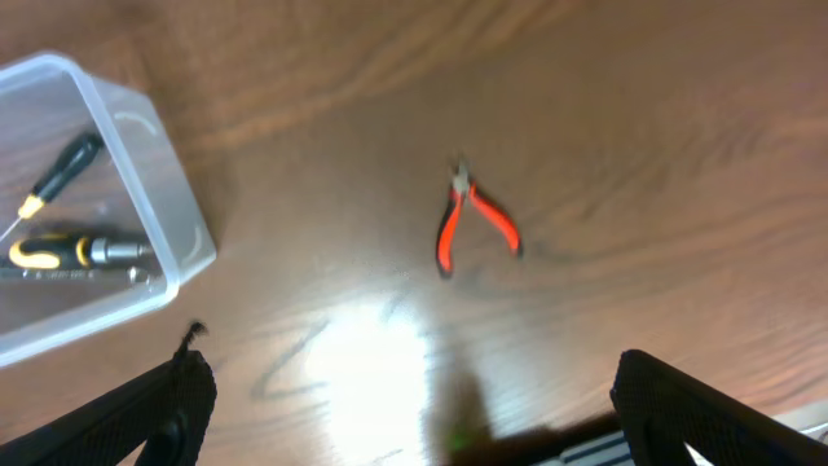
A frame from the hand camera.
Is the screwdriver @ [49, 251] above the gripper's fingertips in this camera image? yes
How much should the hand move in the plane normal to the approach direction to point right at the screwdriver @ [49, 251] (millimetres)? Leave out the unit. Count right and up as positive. -310, -93
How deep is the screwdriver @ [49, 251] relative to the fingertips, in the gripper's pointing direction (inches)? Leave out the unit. 9.5
